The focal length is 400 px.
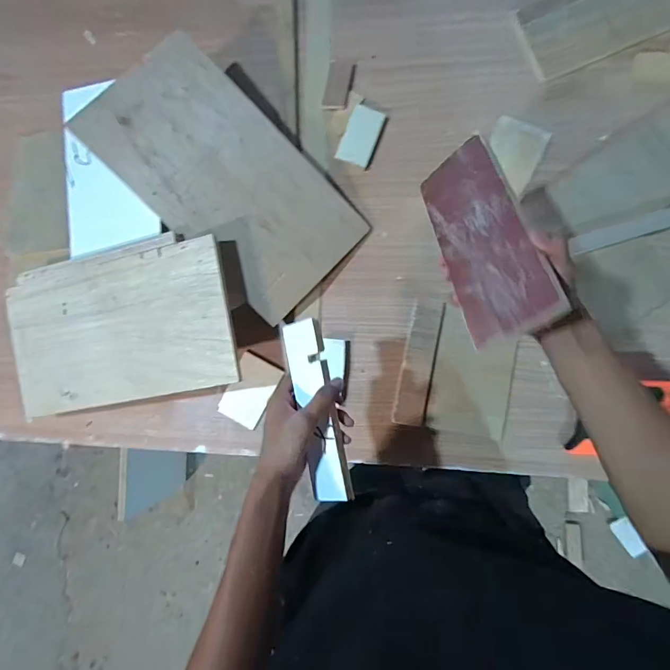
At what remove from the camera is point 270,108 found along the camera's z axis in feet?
2.36

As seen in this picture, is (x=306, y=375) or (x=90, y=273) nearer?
(x=306, y=375)

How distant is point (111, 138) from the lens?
601 millimetres

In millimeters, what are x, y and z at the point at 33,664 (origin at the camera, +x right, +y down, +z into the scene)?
(-1102, 1204, 1471)

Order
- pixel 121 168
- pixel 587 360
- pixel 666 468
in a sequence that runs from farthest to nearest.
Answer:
pixel 121 168, pixel 587 360, pixel 666 468

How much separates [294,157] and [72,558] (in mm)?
1612

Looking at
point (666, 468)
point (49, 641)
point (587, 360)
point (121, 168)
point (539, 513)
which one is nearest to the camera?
point (666, 468)

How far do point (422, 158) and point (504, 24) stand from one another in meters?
0.24

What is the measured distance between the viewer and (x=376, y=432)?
2.156 feet

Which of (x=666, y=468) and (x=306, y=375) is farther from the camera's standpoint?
(x=306, y=375)

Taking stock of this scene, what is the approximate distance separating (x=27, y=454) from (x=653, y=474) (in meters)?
1.81

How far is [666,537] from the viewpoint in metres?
0.34

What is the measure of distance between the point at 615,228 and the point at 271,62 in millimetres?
646

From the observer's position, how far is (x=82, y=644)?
1451 millimetres

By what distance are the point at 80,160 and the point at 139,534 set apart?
1309 mm

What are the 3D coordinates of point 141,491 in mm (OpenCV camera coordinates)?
(-683, 551, 1420)

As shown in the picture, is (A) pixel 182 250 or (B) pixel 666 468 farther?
(A) pixel 182 250

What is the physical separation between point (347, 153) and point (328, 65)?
160mm

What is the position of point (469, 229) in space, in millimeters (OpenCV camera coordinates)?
(150, -117, 446)

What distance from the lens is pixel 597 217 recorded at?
0.63 metres

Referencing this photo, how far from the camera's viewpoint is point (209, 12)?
0.76 meters

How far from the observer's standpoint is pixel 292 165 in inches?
25.29

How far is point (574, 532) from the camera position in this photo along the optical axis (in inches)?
50.15
